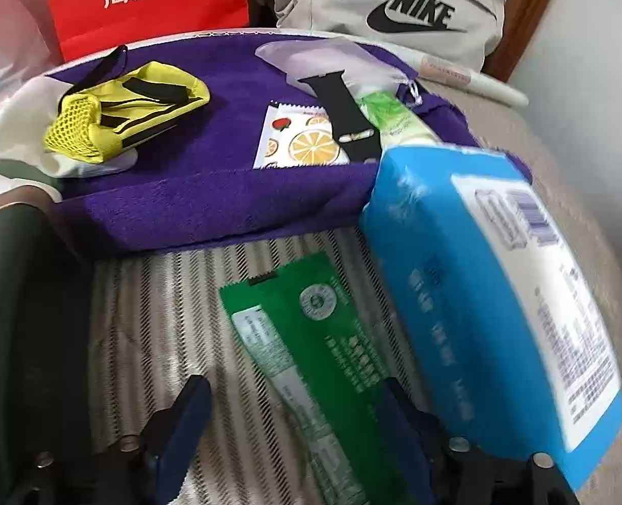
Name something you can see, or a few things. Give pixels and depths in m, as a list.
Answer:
- purple towel (207, 153): 0.176 m

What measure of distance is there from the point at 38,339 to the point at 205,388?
6.4cm

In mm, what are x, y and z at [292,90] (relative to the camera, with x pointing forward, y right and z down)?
(235, -13, -136)

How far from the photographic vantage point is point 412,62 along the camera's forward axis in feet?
0.989

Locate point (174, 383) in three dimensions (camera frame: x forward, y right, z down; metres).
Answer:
(0.109, -0.055, 0.051)

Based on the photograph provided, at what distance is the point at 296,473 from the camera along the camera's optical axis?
98 mm

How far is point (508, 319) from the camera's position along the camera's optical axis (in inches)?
3.36

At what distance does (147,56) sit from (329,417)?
30.6cm

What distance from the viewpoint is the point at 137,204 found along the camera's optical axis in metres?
0.112

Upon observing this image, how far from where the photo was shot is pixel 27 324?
0.064 m

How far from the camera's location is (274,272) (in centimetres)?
14.3

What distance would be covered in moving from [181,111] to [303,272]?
0.122 m

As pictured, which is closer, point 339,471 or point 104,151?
point 339,471

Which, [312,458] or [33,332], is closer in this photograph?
[33,332]

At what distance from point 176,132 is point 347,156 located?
11.2cm

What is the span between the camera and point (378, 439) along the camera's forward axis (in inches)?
4.24

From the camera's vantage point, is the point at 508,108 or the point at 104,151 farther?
the point at 508,108

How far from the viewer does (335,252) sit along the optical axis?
0.158m
